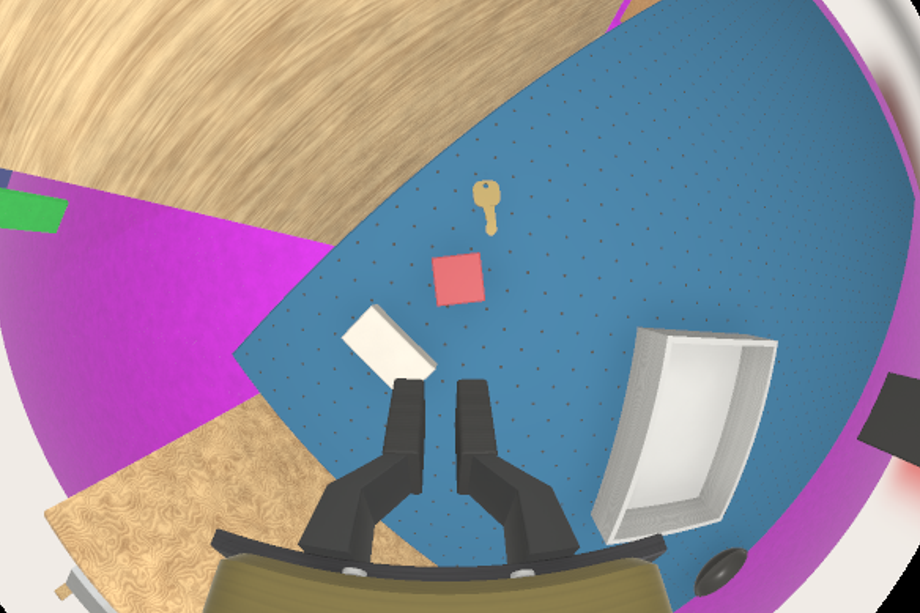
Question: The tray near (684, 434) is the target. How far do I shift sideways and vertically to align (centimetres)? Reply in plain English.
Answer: 21.0 cm right and 12.5 cm down in the tool frame.

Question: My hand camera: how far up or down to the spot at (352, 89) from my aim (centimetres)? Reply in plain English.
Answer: Go 15.1 cm up.

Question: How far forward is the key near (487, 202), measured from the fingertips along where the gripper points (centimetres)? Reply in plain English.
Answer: The key near (487, 202): 14.6 cm.

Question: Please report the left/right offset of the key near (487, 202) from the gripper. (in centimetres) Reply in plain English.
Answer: Probably 3.2 cm right.

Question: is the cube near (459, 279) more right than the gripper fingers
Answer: yes

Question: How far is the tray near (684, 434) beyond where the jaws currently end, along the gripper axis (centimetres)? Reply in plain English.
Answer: About 5.7 cm.

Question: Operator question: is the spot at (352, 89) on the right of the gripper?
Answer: no

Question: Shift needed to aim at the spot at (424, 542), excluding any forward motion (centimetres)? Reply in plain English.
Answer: 1.5 cm left and 22.3 cm down, roughly.

